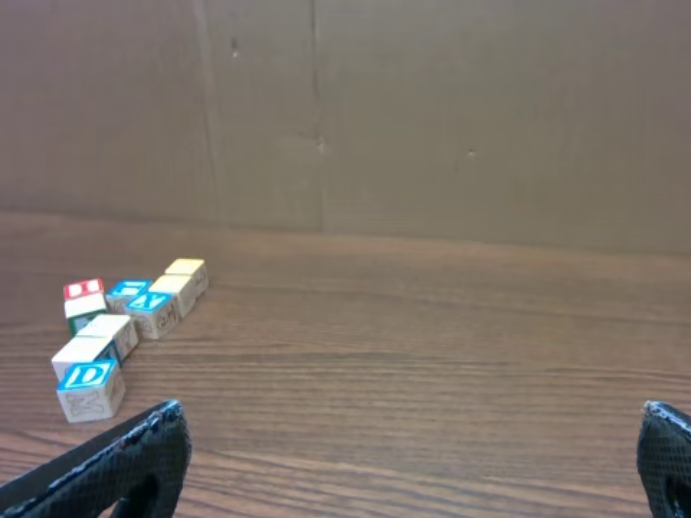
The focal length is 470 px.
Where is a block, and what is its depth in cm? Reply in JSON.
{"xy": [89, 389], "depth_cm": 31.7}
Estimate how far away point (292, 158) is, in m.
0.610
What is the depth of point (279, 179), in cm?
62.3
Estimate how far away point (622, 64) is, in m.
0.523
